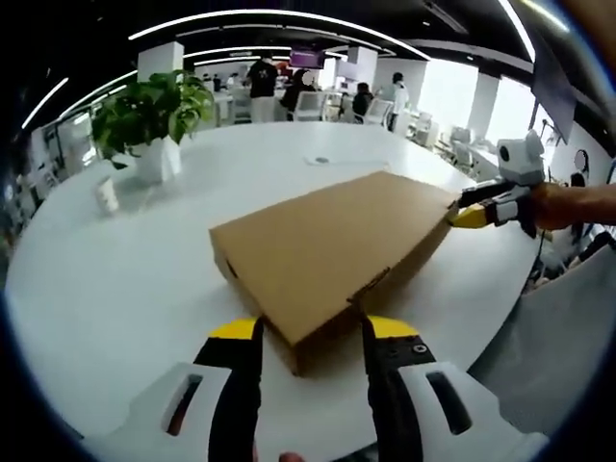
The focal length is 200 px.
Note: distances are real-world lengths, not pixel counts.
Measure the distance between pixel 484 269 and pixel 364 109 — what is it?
3081 mm

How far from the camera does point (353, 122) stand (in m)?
3.038

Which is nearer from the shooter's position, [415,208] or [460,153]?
[415,208]

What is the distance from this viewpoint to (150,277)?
230 mm

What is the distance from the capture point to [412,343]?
7.5cm

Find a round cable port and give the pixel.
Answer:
[320,160]

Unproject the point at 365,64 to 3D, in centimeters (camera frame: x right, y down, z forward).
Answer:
(152.7, -500.7, 455.0)

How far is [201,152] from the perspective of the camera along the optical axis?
1.950 ft

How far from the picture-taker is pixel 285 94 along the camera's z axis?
91.39 inches

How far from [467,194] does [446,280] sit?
0.473ft

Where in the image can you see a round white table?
[115, 289]

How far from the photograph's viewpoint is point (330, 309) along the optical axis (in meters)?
0.104

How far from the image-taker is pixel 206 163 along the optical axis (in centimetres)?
52.7

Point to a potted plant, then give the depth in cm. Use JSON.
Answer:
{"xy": [159, 125], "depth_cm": 32.4}

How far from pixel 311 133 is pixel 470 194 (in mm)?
727

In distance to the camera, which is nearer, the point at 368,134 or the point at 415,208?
the point at 415,208

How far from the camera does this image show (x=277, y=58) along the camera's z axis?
13.997 feet

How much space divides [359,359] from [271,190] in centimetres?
36.4

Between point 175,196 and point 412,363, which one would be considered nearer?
point 412,363

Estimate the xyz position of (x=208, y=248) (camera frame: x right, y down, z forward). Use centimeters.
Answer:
(-16.7, 2.9, 29.0)

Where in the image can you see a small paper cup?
[108,192]

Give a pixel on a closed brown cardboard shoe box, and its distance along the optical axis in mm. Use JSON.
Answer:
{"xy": [332, 245], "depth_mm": 152}
